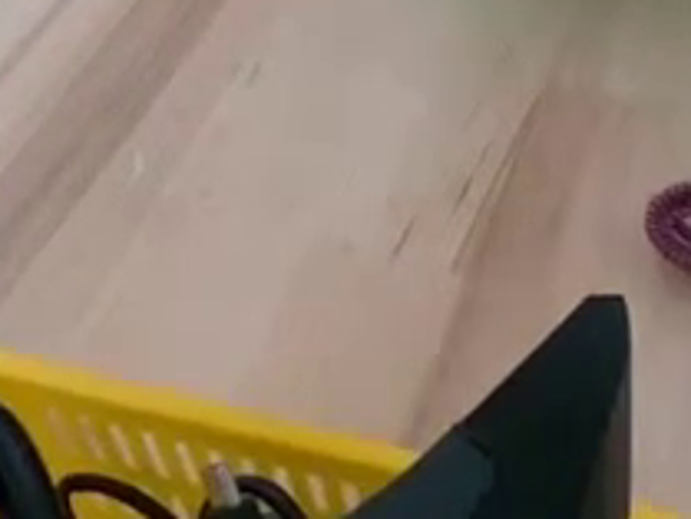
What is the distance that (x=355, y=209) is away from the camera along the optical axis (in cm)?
30.8

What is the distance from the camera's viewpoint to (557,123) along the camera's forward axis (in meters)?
0.313

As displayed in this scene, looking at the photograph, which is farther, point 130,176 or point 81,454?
point 130,176

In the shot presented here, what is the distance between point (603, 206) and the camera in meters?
0.294

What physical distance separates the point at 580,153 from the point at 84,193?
0.141 meters

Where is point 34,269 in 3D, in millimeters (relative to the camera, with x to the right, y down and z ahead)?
(-80, 2, 314)

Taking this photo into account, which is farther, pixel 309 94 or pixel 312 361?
pixel 309 94

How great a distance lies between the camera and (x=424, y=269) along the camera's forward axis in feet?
0.962

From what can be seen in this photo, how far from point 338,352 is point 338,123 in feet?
0.250

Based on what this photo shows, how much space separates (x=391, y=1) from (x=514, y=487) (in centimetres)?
30.1

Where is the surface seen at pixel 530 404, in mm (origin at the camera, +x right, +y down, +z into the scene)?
(14, 11, 80)

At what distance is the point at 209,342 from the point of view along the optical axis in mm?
293

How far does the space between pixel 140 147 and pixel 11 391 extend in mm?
117

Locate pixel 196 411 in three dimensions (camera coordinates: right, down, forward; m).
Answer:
(-0.026, 0.028, 0.215)

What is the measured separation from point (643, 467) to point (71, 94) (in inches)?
8.12

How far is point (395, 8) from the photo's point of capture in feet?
1.147

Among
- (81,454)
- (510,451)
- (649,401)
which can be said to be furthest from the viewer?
(649,401)

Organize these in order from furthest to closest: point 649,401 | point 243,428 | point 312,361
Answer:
1. point 312,361
2. point 649,401
3. point 243,428

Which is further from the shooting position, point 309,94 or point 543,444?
point 309,94

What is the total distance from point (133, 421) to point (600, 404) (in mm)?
155

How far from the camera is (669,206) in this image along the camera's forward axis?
277 millimetres

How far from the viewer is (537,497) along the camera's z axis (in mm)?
66

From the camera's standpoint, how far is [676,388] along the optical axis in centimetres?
26.1
